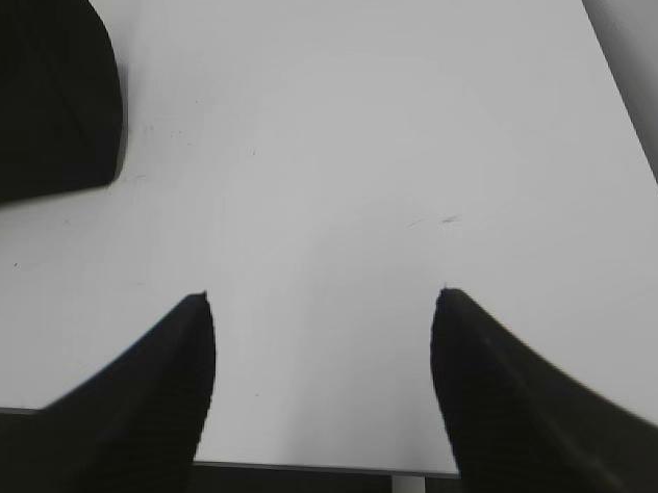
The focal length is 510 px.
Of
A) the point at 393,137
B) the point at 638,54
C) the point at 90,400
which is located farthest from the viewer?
the point at 638,54

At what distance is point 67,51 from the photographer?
1.151ft

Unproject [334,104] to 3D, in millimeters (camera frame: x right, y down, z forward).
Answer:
(5, -126, 450)

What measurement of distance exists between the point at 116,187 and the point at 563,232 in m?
0.34

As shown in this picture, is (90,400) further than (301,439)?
No

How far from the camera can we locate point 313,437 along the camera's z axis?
309mm

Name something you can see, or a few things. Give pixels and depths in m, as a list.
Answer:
- bag (53, 100): 0.339 m

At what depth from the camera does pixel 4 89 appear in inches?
12.69

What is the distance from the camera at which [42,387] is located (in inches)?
12.72

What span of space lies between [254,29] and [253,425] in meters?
0.38

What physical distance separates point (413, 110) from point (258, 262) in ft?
0.65

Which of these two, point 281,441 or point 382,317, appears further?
point 382,317

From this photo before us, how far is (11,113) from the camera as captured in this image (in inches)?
13.21

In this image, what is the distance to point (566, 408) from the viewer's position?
7.4 cm

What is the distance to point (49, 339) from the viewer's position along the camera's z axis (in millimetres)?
339

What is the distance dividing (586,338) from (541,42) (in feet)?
1.00

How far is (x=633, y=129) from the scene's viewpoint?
0.44 meters

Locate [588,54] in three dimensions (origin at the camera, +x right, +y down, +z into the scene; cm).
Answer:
(24.9, -18.4, 48.7)
